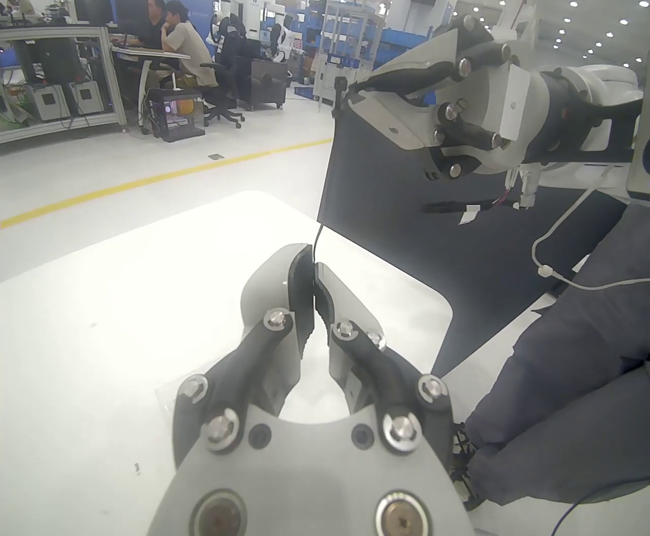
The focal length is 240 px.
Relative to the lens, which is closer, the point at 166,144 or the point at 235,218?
the point at 235,218

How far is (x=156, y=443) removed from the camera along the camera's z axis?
0.254 m

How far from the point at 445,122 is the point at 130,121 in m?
3.473

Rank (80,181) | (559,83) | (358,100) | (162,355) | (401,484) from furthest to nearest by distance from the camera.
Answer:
1. (80,181)
2. (162,355)
3. (559,83)
4. (358,100)
5. (401,484)

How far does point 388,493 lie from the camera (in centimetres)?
5.0

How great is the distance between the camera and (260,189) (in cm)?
207.6

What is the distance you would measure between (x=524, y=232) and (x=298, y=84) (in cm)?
649.6

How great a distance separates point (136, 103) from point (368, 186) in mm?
3013

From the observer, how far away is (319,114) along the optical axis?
13.948 ft

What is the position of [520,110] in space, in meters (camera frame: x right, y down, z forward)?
(0.123, -0.094, 0.136)

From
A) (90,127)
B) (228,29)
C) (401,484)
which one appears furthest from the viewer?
(228,29)

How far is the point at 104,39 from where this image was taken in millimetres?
1885

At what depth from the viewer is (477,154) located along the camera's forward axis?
139 millimetres

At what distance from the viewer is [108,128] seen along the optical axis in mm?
2440

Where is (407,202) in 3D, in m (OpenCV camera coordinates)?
(0.267, -0.191, 0.703)

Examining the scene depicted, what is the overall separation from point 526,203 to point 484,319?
66.3 centimetres

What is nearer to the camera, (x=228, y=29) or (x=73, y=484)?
(x=73, y=484)

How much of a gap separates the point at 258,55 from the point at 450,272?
4.085 meters

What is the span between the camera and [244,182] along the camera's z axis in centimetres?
211.8

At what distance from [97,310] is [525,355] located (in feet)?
3.010

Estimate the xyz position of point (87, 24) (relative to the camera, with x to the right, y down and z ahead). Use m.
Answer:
(-1.957, -2.088, 1.766)

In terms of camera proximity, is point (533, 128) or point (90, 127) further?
point (90, 127)

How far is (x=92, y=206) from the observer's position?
5.067 ft
